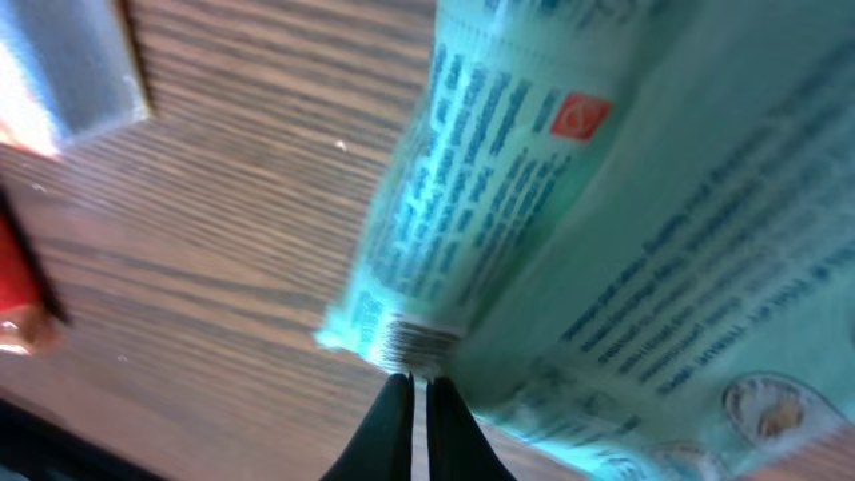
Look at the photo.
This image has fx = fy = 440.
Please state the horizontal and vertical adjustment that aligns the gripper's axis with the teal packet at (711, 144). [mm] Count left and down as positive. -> (-44, -57)
